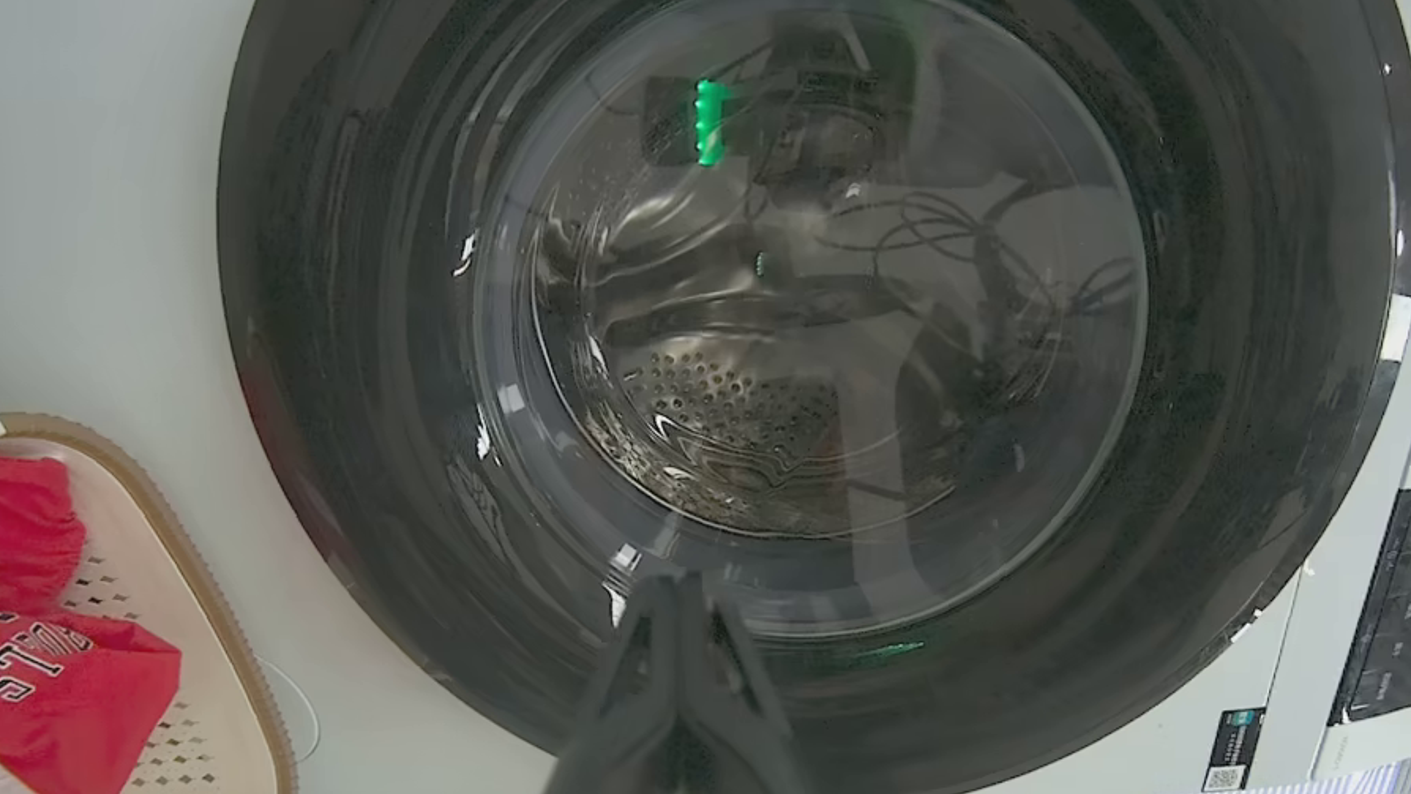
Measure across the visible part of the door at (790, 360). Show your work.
Actual size ≈ 44.9 cm
Endpoints: (237, 360), (1397, 360)
Size in the image = 1397 - 237 = 1160 px
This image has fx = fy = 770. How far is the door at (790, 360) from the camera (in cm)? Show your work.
Depth = focal length · actual size / size in the image = 770 · 44.9 / 1160 = 29.8 cm
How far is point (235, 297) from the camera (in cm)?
30.9
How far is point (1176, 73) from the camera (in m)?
0.258
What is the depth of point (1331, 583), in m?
0.349
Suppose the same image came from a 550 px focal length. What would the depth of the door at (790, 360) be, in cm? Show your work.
Depth = focal length · actual size / size in the image = 550 · 44.9 / 1160 = 21.3 cm
